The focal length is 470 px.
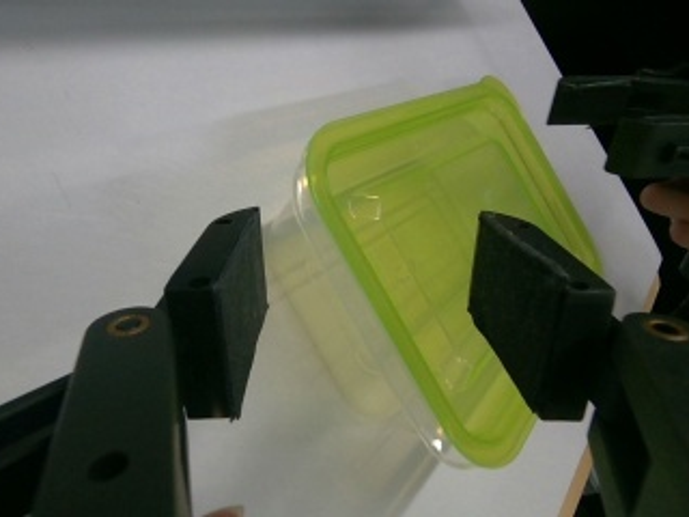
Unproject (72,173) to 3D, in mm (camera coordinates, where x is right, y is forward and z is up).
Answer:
(-79, 134, 25)

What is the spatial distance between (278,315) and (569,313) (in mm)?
104

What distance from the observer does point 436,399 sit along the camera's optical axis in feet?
0.410

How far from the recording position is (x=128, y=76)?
0.156 m

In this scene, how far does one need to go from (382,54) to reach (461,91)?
0.086 metres

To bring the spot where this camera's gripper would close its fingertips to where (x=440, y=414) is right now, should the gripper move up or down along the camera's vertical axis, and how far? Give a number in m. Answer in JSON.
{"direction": "down", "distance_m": 0.046}

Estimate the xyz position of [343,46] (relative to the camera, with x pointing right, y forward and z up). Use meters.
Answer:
(-0.001, 0.242, 0.110)

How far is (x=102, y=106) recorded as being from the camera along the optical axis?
0.147 meters

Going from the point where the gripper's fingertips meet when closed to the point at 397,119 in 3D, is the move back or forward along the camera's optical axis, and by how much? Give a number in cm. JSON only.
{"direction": "forward", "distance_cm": 5.1}

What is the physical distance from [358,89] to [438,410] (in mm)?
170

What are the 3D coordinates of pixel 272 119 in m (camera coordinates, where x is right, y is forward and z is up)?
(-0.030, 0.192, 0.057)

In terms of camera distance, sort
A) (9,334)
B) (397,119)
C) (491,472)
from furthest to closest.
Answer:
(491,472), (397,119), (9,334)

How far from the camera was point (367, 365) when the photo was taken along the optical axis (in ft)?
0.585

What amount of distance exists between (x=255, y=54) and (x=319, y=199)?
10.7 centimetres

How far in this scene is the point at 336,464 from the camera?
0.156m

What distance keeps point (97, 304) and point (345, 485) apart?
9.7cm

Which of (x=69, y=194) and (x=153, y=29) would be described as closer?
(x=69, y=194)

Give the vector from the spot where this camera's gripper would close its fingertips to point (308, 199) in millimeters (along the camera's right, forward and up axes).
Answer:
(-13, 18, 11)

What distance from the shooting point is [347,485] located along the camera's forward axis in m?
0.155

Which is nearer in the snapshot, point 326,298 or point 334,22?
point 326,298

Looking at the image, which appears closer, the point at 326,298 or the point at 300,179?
the point at 300,179

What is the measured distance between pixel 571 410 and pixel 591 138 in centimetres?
42.8

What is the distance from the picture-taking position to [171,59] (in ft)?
0.559

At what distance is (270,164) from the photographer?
18.3 cm

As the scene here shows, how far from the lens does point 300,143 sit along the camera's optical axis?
19.8 cm

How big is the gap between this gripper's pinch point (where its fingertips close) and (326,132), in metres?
0.042

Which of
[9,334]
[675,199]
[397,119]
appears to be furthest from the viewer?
[675,199]
